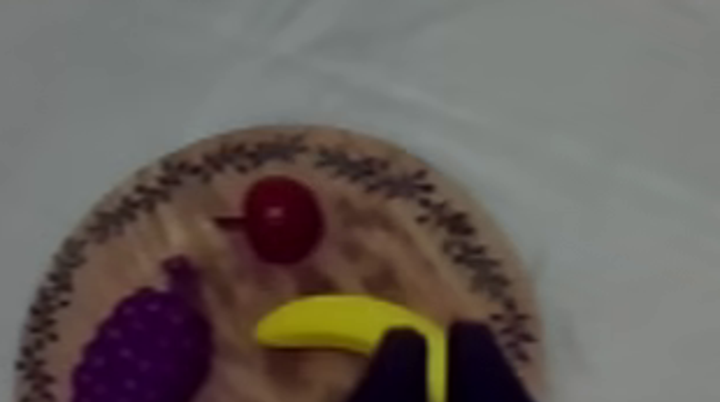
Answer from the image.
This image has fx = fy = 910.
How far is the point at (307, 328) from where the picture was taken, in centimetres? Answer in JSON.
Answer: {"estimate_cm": 48.0}
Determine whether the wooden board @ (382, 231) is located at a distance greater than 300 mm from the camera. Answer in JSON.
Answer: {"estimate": true}
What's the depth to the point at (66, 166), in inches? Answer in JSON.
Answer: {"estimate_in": 23.2}
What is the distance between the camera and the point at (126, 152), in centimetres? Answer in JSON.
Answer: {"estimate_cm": 58.8}
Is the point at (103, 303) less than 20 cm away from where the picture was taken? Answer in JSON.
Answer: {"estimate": false}
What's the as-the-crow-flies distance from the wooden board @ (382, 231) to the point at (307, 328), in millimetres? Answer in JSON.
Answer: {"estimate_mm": 81}
